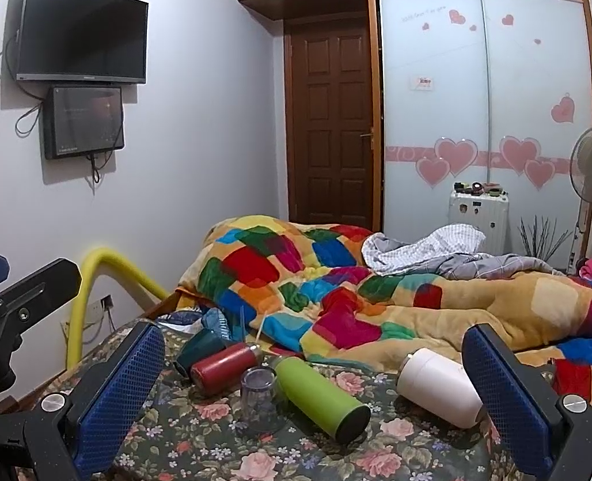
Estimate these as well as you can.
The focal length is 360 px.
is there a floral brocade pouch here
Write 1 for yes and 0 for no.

0

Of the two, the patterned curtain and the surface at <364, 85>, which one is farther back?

No patterned curtain in view.

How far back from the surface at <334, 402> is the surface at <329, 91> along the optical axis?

Approx. 243 centimeters.

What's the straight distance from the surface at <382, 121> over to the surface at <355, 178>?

Approx. 85 centimeters.

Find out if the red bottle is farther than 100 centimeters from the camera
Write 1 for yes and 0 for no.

0

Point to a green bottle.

<321, 391>

